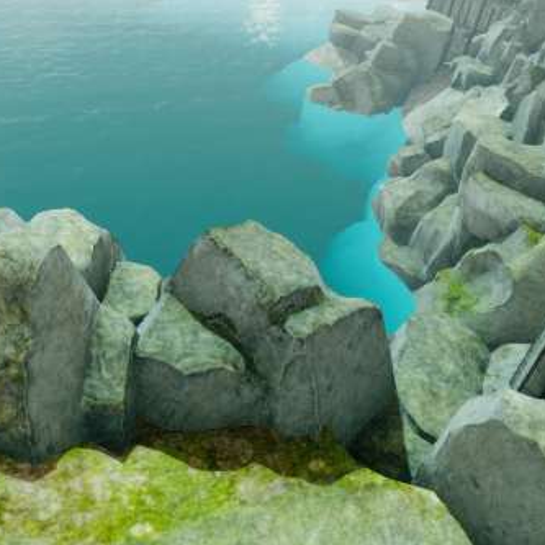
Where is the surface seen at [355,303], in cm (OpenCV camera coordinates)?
(285, 94, 1825)

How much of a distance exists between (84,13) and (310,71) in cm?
3948

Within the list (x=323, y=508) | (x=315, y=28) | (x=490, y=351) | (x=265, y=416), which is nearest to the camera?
(x=323, y=508)

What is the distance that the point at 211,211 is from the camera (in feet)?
193

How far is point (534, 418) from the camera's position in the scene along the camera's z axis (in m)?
13.7

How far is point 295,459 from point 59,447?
636 cm

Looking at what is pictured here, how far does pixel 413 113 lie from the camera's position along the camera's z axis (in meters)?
45.7

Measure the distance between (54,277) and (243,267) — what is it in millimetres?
5372

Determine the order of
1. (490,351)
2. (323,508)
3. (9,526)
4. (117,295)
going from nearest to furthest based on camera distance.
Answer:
1. (9,526)
2. (323,508)
3. (117,295)
4. (490,351)

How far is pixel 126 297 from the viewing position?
18.0 meters

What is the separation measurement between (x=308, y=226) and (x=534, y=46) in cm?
2365

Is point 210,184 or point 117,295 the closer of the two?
point 117,295

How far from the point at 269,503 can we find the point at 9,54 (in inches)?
2649

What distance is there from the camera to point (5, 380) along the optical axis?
12721 mm

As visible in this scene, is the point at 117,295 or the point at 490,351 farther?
the point at 490,351

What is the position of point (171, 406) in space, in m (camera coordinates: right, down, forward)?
(-2.92, 3.72, 15.58)

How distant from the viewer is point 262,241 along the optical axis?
58.2ft

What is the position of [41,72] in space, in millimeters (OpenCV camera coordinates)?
(-27740, -24136, 59937)

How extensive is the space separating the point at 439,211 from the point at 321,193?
64.3 ft

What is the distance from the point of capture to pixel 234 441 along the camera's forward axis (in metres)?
15.8

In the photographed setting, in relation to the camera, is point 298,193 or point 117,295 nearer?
point 117,295

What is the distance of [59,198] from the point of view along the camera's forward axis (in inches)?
1702

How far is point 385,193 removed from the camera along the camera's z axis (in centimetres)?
3288
